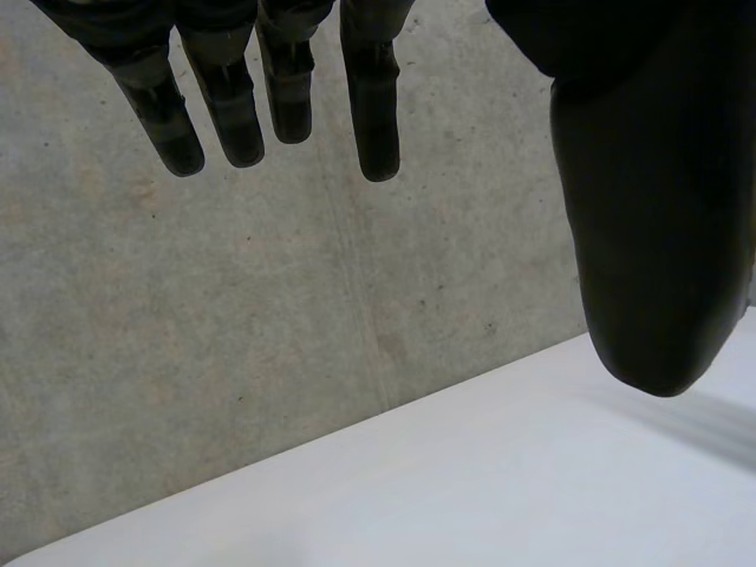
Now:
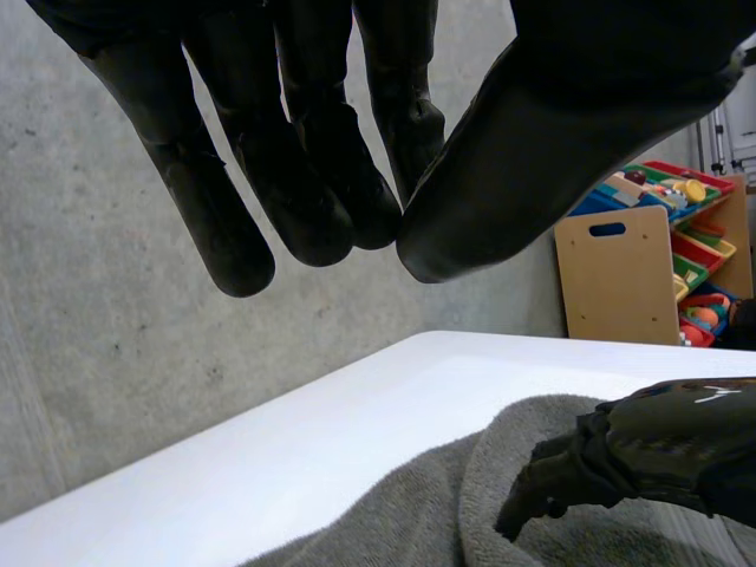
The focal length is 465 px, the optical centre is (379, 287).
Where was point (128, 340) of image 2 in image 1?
[430, 297]
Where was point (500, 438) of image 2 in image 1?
out of view
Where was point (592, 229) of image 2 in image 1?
out of view
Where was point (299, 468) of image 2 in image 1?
[591, 418]
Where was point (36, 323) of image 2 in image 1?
[373, 282]
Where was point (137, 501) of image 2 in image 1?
[453, 424]
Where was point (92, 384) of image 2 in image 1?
[406, 330]
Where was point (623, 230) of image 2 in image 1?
out of view
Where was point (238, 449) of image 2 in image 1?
[521, 394]
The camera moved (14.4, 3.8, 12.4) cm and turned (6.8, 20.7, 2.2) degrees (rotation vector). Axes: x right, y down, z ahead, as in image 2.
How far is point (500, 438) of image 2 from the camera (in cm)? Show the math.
In image 1: out of view, so can't triangulate
Depth: about 35.8 cm
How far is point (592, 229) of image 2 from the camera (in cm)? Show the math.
In image 1: out of view, so can't triangulate
Depth: about 120.1 cm
